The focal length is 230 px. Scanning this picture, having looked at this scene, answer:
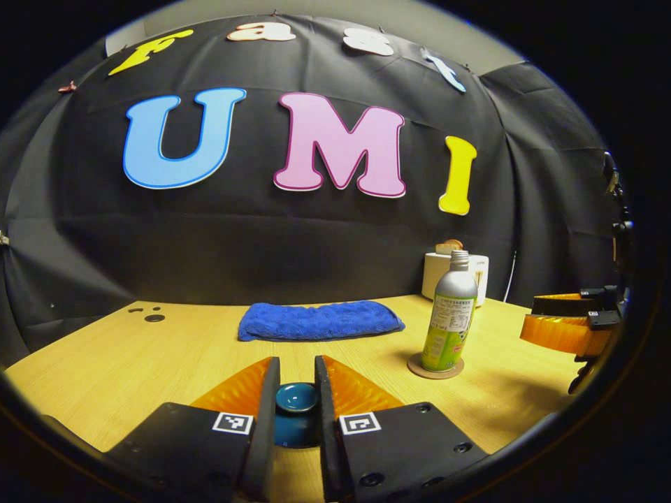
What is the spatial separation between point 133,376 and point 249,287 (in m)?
0.410

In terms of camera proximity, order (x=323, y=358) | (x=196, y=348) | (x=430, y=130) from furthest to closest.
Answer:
(x=430, y=130) → (x=196, y=348) → (x=323, y=358)

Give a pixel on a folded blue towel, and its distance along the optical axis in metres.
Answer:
(319, 320), 0.469 metres

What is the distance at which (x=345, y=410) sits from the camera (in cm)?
7.4

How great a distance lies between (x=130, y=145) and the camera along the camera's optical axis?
0.314 metres

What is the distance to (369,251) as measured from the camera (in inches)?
25.22

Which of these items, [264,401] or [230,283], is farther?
[230,283]

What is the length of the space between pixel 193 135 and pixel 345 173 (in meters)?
0.395

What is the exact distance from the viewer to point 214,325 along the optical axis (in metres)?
0.442

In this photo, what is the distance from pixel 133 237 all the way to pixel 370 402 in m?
0.633

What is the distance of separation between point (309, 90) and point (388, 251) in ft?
1.871

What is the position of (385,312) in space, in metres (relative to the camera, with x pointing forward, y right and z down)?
(0.509, 0.121, 0.161)

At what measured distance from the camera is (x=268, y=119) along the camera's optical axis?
0.445m

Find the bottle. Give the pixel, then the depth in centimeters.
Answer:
(451, 318), 26.2 centimeters

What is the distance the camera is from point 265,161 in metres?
0.477

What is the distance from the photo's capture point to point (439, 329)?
0.889 feet

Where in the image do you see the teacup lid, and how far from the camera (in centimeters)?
(297,398), 9.9 centimeters

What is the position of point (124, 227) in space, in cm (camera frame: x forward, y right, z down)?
(38.3, -53.0, -7.7)

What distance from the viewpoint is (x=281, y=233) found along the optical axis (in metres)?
0.547

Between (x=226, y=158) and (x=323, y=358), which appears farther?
(x=226, y=158)
